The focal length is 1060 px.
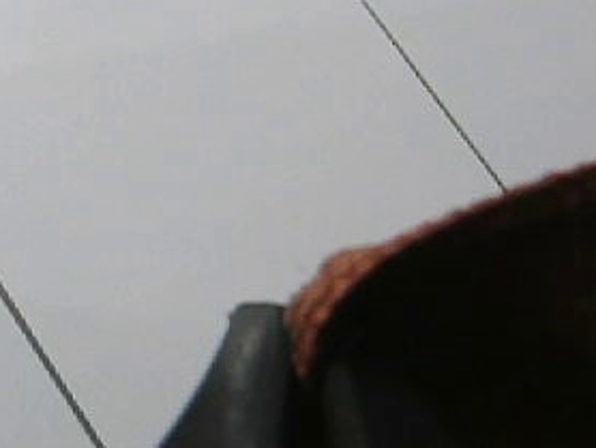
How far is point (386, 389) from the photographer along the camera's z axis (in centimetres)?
9.7

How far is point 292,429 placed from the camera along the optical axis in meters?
0.099

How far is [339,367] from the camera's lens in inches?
3.97

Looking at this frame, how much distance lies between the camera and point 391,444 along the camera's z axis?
0.089 m

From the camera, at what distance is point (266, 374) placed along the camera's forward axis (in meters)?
0.099

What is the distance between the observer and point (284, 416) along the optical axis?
0.096 m

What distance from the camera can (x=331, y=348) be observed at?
104 millimetres

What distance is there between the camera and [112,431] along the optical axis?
1.906 ft
